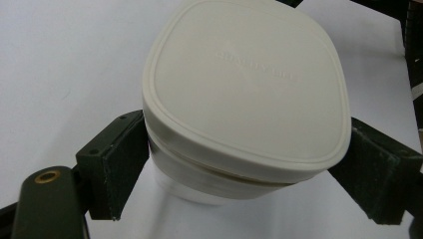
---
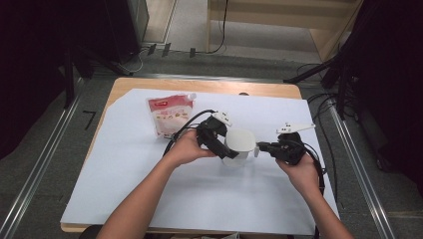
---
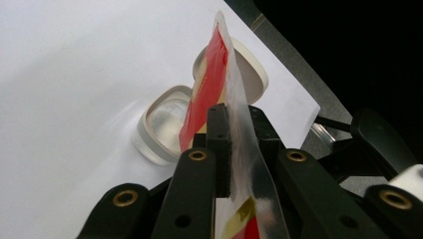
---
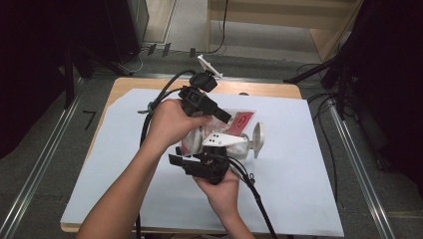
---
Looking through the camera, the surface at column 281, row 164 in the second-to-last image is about 7.1 centimeters away.
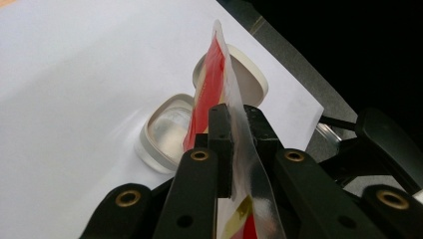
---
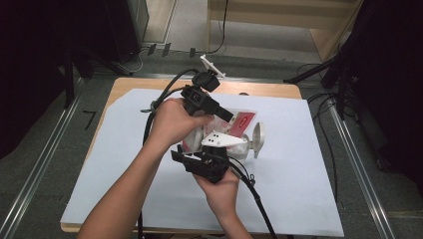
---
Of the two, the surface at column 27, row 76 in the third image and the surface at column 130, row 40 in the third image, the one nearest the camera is the surface at column 27, row 76 in the third image.
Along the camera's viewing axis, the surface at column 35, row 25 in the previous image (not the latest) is 29.7 centimeters out.
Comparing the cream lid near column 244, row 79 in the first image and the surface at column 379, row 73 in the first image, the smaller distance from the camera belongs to the cream lid near column 244, row 79 in the first image.
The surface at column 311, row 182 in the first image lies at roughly 19.0 centimeters from the camera.
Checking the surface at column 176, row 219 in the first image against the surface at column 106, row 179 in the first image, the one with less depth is the surface at column 106, row 179 in the first image.
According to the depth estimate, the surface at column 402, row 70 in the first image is 27.8 centimeters from the camera.
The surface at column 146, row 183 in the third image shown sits 29.7 centimeters from the camera.
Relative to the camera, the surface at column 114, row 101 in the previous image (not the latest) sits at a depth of 31.1 centimeters.
